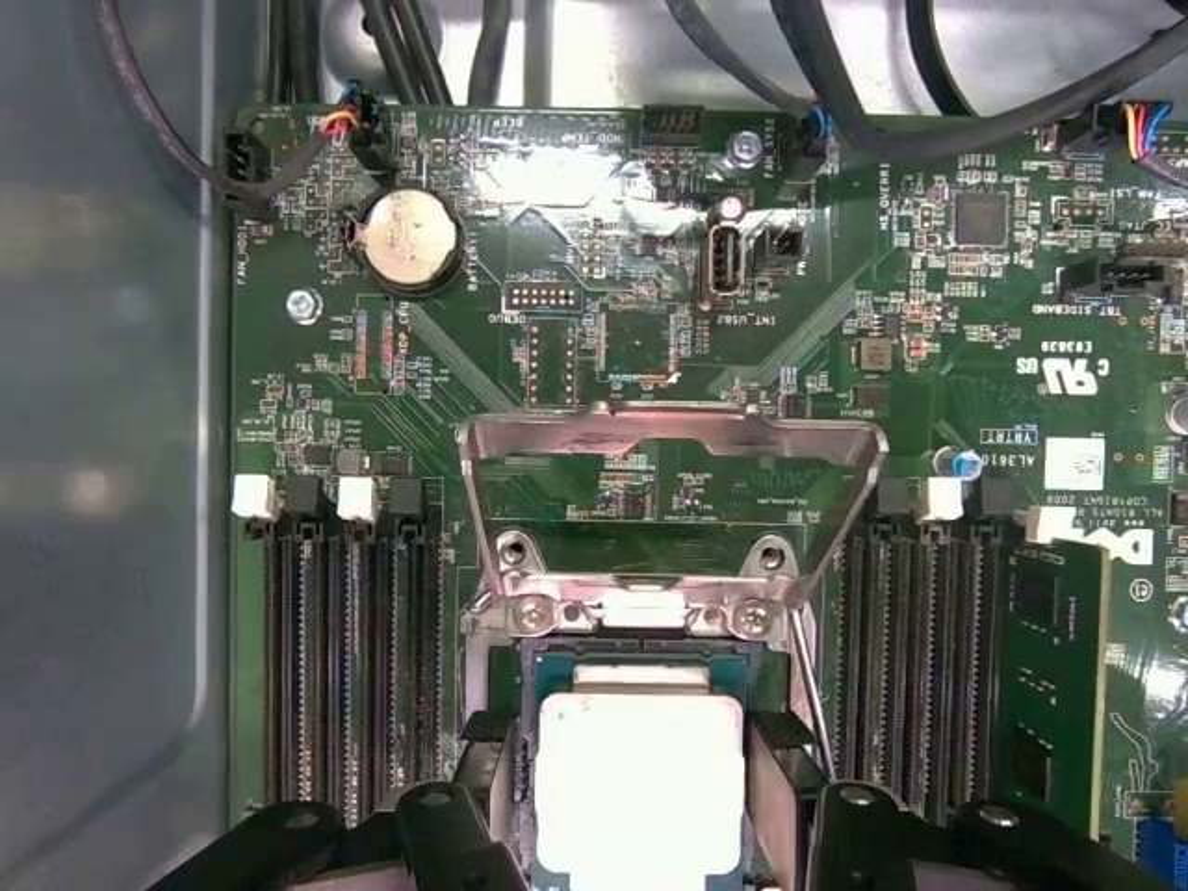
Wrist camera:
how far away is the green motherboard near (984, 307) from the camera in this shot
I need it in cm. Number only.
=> 16.1
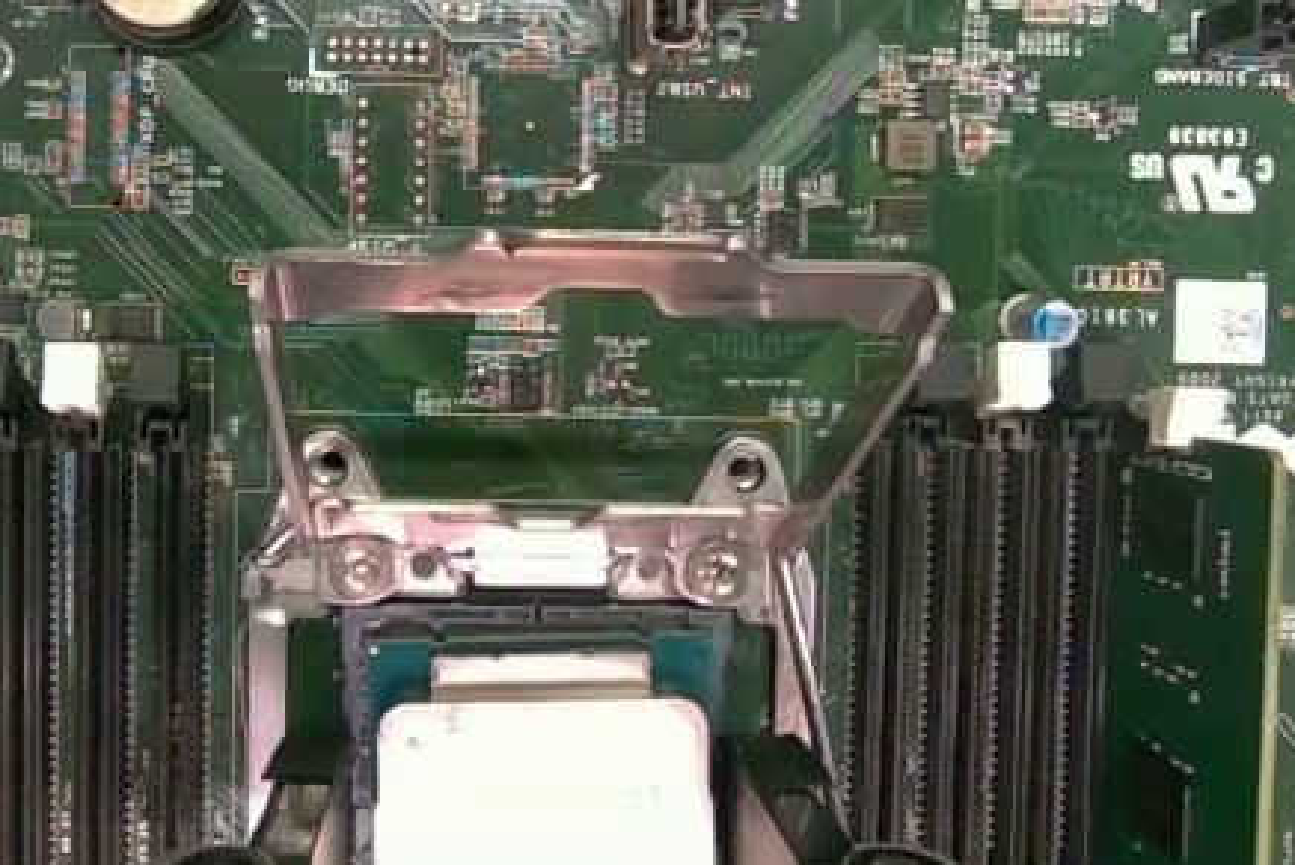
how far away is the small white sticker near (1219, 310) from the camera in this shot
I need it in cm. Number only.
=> 16.3
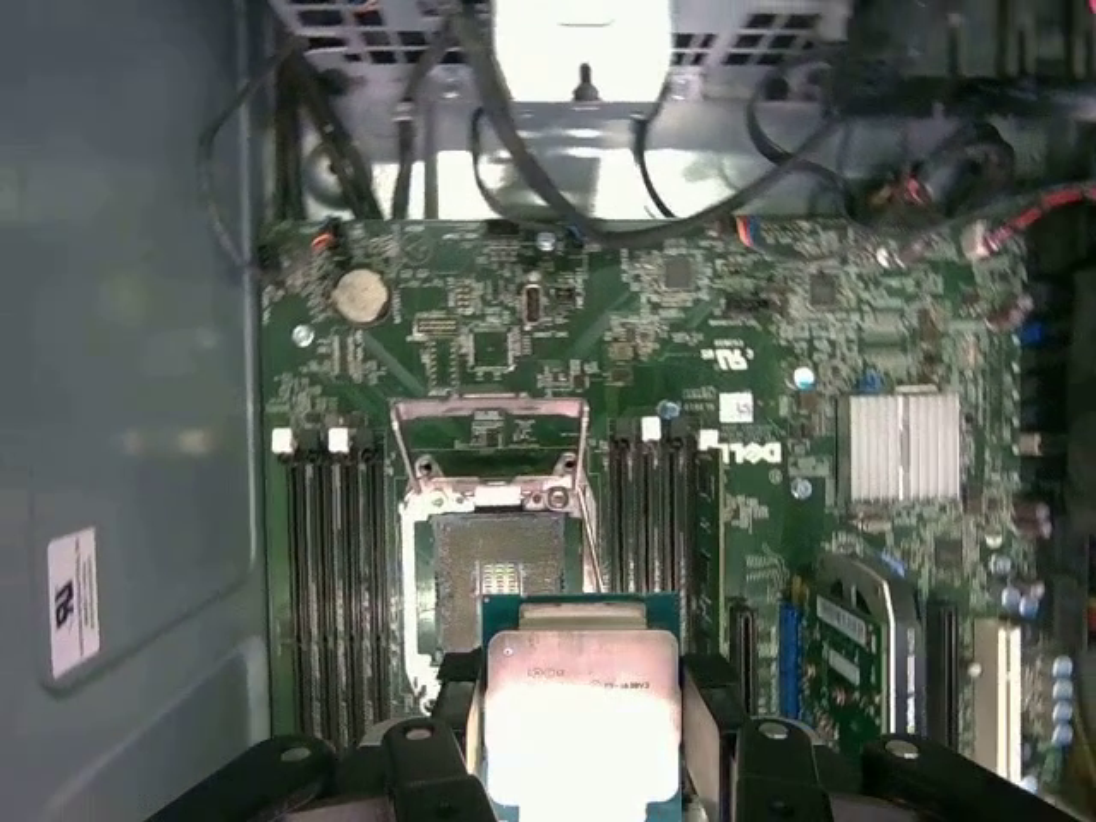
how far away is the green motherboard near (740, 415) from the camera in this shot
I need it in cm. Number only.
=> 27.1
